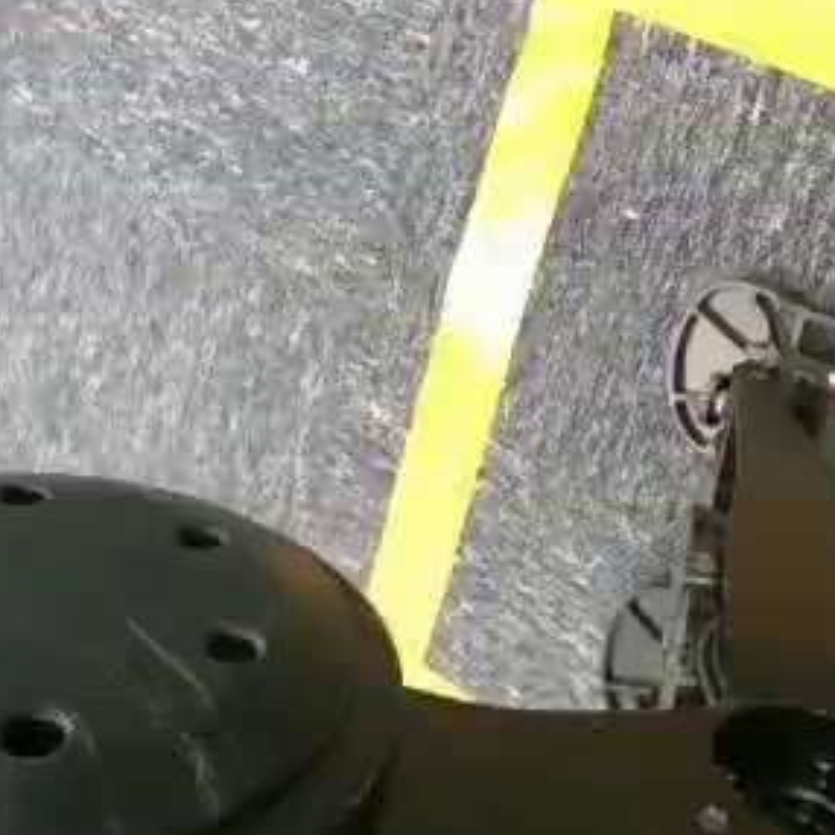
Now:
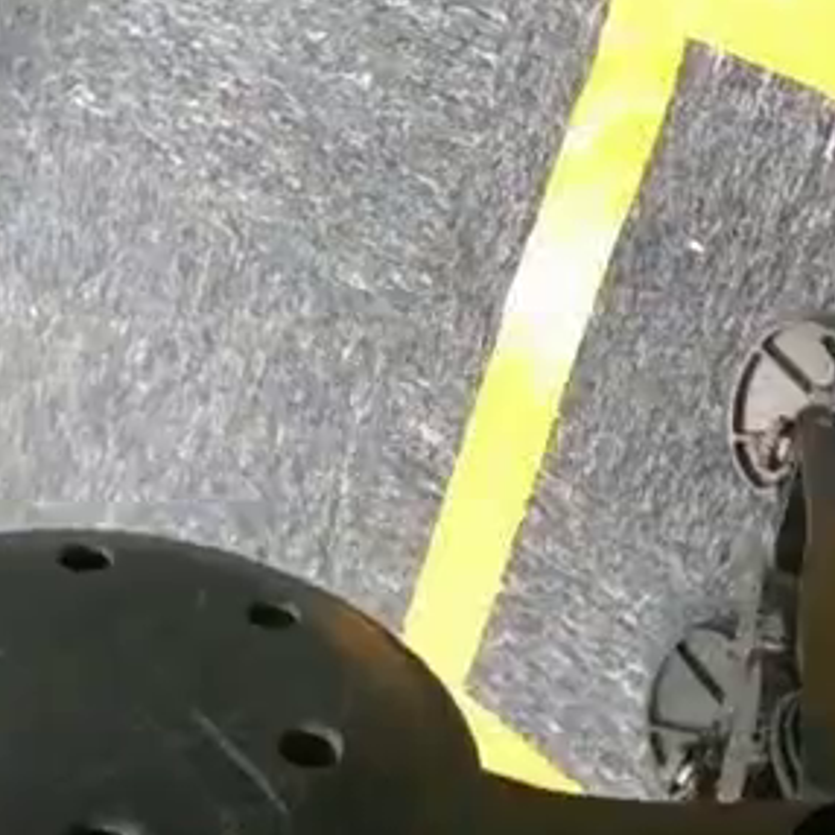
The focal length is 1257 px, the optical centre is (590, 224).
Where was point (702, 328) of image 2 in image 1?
[640, 293]
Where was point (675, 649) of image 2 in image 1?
[627, 608]
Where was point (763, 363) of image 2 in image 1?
[699, 324]
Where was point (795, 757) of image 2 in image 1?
[719, 674]
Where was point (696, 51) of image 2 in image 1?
[623, 22]
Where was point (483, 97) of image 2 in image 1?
[418, 78]
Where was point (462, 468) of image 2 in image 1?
[413, 444]
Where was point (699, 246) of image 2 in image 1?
[634, 214]
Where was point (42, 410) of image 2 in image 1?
out of view
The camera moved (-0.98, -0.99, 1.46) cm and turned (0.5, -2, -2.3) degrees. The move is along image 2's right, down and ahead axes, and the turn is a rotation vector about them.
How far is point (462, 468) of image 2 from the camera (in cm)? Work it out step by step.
Match in image 1: (413, 444)
Lens distortion: small
Without the rotation = (413, 444) rotated by (-0.5, 2, 2.3) degrees = (448, 448)
Shift in y = 448 − 468 = -20 px
Pixels from centre = 448 − 224 = 224 px
Depth = (focal length × move down − pixels from centre × move ahead) ÷ shift = (1257 × (-0.99) − 224 × 1.46) ÷ (-20) = (-1244.43 − 327.04) ÷ (-20) = -1571.47 ÷ (-20) = 78.6 cm
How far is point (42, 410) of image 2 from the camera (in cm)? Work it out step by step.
Match in image 1: out of view, so can't triangulate
Estimated depth ≈ 105.5 cm
